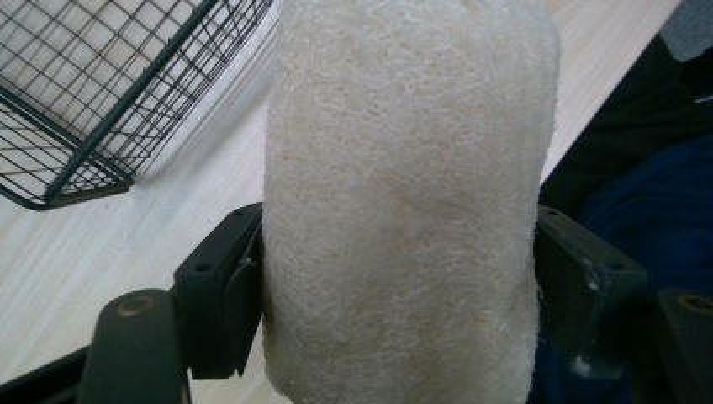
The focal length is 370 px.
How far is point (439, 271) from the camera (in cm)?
6.5
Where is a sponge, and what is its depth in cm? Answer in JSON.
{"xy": [404, 202], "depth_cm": 6.3}
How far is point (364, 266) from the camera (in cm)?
6.5
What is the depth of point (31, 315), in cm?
20.4
